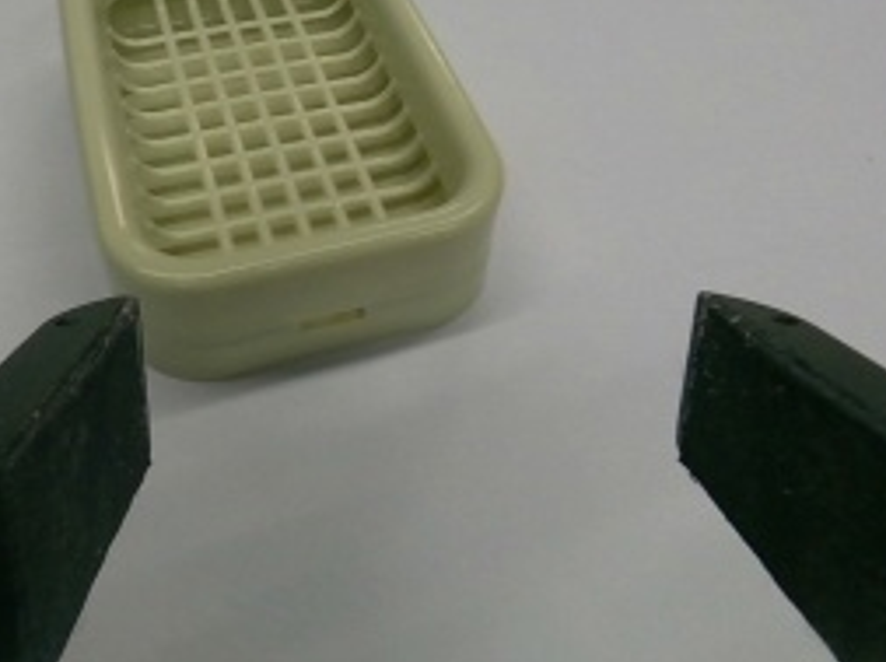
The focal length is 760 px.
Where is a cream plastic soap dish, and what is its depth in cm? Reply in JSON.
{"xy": [292, 159], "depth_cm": 18.4}
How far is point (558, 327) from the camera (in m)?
0.177
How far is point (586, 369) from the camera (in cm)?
17.1
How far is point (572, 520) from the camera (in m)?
0.151
